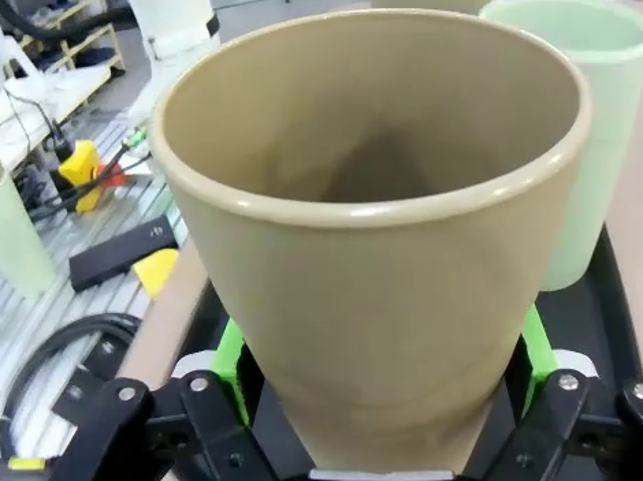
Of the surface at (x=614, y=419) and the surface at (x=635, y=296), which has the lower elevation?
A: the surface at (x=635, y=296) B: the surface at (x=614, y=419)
A
